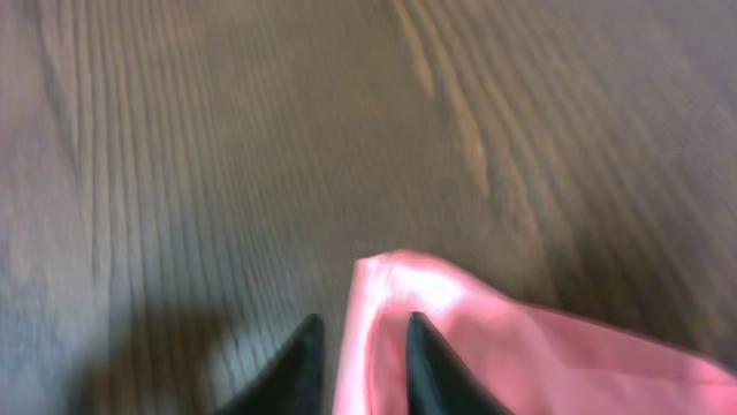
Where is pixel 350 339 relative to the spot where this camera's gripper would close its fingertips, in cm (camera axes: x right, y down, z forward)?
(-0.6, 2.0, 6.0)

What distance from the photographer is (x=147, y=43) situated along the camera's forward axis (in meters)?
0.210

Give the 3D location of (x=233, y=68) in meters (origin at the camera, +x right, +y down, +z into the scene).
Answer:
(-0.072, -0.075, 0.203)

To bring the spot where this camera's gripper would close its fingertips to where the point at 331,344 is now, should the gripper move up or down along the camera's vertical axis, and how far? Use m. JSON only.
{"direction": "down", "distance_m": 0.022}

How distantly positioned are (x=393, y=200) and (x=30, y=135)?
0.624 feet

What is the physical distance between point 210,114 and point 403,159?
0.103 m

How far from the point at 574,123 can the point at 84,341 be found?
0.811ft

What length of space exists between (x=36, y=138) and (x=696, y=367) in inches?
12.61

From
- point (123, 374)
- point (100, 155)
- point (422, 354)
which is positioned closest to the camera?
point (422, 354)

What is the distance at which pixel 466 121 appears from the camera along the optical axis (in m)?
0.189

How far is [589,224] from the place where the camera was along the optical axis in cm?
16.9

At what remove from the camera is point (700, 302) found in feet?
0.514

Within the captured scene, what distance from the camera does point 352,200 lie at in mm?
176

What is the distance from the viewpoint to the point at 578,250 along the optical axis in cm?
16.5

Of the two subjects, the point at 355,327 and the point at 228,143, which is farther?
the point at 228,143

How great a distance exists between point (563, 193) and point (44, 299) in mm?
240

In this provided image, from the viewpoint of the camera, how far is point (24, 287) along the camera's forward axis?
0.165 metres

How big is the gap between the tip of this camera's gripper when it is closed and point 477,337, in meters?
0.079

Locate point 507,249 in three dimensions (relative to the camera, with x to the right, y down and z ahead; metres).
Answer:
(0.063, 0.019, 0.167)

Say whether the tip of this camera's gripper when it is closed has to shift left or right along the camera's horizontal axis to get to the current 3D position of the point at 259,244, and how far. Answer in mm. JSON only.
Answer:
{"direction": "left", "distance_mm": 48}

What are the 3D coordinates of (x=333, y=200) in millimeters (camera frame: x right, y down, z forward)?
(-15, -3, 177)

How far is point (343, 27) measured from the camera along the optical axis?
0.211 metres

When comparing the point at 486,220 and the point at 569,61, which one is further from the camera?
the point at 569,61

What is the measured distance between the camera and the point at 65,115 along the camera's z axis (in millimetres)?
195

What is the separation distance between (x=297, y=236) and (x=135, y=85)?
126mm

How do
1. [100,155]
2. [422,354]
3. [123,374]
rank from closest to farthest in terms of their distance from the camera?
1. [422,354]
2. [123,374]
3. [100,155]

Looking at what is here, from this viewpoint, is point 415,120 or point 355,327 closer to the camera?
point 355,327
